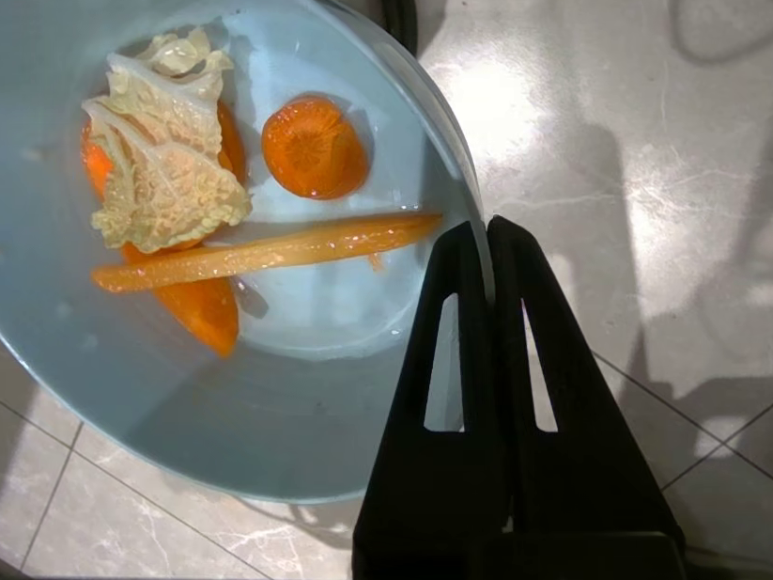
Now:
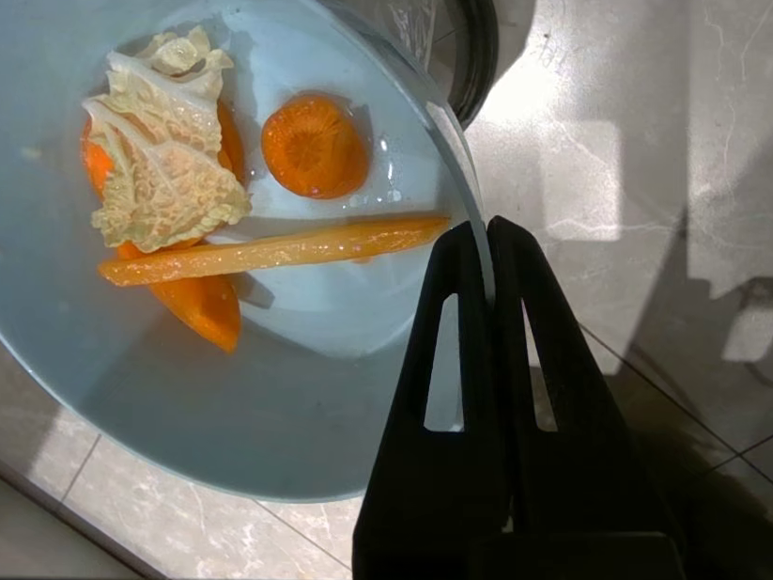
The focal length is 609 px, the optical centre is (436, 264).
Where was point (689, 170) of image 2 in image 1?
[628, 131]
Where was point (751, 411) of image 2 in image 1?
[730, 391]
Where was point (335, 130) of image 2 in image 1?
moved
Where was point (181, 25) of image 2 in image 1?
moved
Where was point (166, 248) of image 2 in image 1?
moved
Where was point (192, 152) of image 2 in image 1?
moved
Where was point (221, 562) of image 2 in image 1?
out of view
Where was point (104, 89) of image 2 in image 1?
moved
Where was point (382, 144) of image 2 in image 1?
moved
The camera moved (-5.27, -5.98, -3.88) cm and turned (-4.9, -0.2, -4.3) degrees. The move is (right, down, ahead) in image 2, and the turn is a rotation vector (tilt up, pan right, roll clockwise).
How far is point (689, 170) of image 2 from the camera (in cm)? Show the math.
Same point in image 1: (628, 131)
Lens distortion: small
With the camera's turn undone = (628, 131) rotated by (4.9, 0.2, 4.3) degrees = (646, 90)
Disparity in y = 90 - 170 = -80 px
Pixels from centre = 90 - 264 = -174 px
Depth = (focal length * move down - pixels from centre * move ahead) / disparity = (609 * (-5.98) - (-174) * (-3.88)) / (-80) = (-3641.82 - 675.12) / (-80) = -4316.94 / (-80) = 54.0 cm
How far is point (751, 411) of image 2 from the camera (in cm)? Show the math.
Same point in image 1: (730, 391)
Lens distortion: small
With the camera's turn undone = (730, 391) rotated by (4.9, 0.2, 4.3) degrees = (720, 359)
Disparity in y = 359 - 411 = -52 px
Pixels from centre = 359 - 264 = 95 px
Depth = (focal length * move down - pixels from centre * move ahead) / disparity = (609 * (-5.98) - 95 * (-3.88)) / (-52) = (-3641.82 - (-368.6)) / (-52) = -3273.22 / (-52) = 62.9 cm
